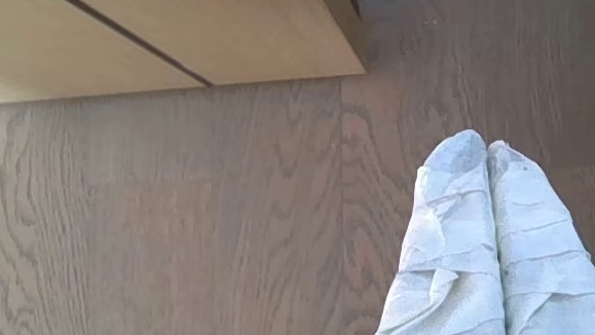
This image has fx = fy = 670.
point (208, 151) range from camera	693 millimeters
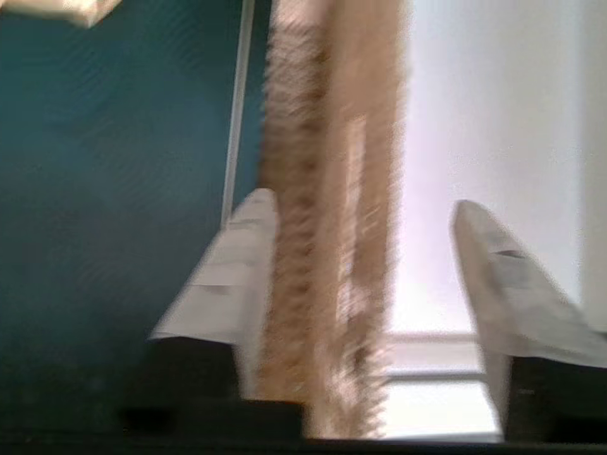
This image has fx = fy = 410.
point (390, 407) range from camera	249 millimeters
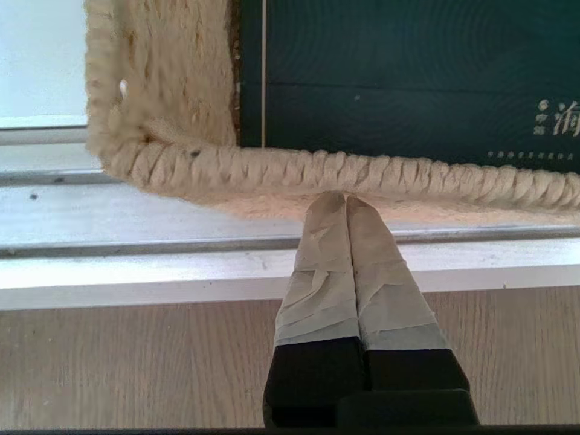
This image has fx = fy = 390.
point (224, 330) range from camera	304 millimeters
